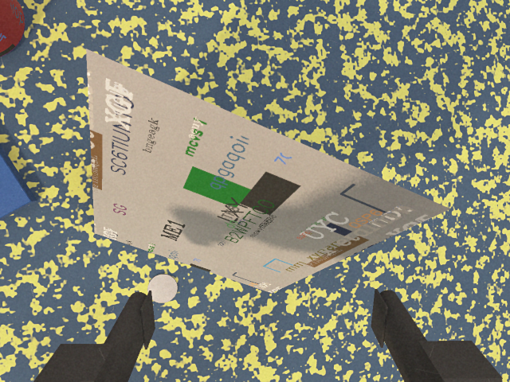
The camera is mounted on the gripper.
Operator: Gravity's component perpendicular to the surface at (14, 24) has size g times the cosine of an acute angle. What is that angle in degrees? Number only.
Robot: 90
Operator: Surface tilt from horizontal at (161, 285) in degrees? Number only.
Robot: 0
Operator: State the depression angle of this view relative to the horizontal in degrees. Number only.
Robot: 78
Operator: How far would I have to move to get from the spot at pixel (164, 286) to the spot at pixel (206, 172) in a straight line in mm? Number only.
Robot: 144
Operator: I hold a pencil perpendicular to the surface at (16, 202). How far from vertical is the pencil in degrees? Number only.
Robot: 1
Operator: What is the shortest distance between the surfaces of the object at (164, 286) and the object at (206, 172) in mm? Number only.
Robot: 11
